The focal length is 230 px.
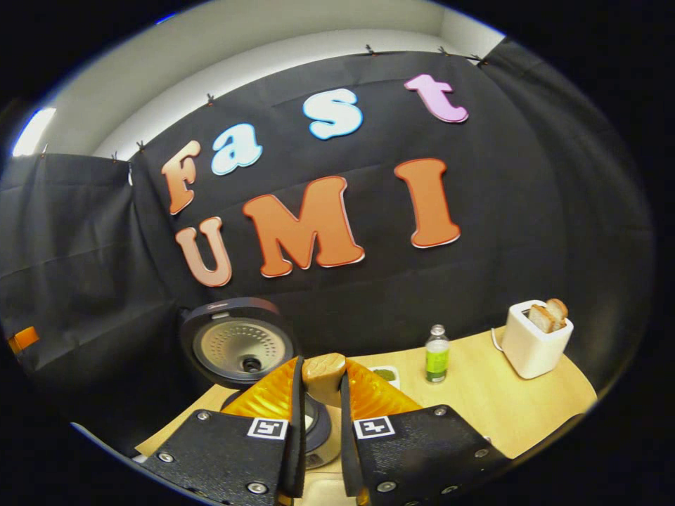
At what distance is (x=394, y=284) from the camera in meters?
0.705

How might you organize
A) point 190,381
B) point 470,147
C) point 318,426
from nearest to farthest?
point 318,426 → point 470,147 → point 190,381

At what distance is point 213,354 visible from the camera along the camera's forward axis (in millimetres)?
379

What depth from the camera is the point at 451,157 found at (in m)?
0.600

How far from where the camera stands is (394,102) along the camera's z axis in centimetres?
59.4

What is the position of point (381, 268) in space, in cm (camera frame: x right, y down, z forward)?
(14.0, 5.4, 70.4)

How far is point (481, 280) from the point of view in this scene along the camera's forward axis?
25.34 inches

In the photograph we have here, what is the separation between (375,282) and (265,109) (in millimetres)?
847

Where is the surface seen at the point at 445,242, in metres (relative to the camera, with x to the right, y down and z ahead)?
(0.341, -0.040, 0.652)

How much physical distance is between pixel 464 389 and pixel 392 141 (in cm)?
83.1

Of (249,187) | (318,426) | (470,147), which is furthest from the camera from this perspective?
(249,187)

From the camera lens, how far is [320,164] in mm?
682

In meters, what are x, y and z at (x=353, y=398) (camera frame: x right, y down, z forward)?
(0.010, 0.082, 0.090)

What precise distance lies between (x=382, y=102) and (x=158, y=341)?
4.904 feet

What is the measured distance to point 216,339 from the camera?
37.0 cm

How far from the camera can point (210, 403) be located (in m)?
0.516

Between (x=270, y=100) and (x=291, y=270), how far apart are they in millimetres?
775

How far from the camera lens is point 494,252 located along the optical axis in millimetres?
620

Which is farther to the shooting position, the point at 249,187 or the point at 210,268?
the point at 210,268

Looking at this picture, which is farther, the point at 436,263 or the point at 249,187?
the point at 249,187

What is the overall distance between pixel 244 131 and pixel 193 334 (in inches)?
32.28

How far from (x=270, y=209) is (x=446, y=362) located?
0.758 m

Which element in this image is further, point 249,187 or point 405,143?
point 249,187
